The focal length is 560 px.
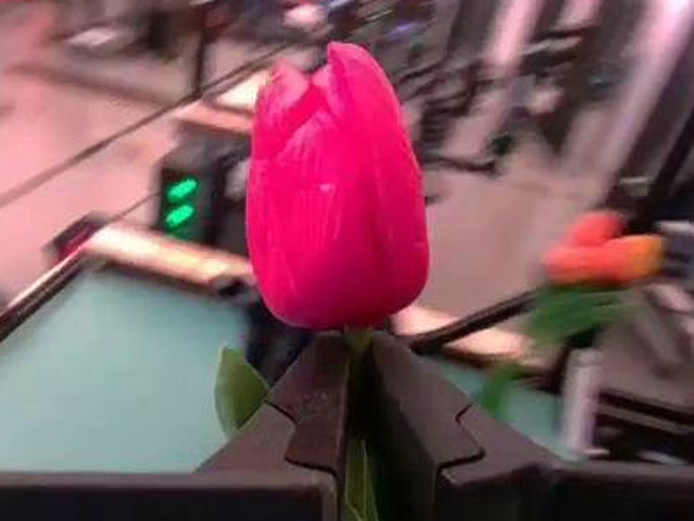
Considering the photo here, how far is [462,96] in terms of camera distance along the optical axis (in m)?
2.639

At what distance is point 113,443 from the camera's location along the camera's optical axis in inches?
22.69

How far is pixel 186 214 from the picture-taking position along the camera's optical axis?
7.410 ft

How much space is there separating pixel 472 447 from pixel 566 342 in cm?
78.3

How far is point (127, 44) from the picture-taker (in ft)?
17.508

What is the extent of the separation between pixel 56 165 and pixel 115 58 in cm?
274.0

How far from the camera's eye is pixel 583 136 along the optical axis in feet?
16.107

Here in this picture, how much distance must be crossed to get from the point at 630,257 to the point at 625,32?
15.427ft

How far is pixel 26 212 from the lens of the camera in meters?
2.653

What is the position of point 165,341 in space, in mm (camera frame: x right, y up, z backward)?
(-245, -108, -739)

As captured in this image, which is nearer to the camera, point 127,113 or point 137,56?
point 127,113

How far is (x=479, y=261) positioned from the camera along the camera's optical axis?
3283mm

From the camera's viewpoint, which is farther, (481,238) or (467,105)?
(481,238)

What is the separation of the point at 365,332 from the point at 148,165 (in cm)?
365.2

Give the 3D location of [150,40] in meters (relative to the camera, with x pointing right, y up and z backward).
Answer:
(-1.918, 2.134, -5.321)

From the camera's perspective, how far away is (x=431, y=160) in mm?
1914

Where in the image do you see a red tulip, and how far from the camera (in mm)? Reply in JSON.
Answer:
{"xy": [337, 190], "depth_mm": 84}

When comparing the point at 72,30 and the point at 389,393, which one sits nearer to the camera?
the point at 389,393
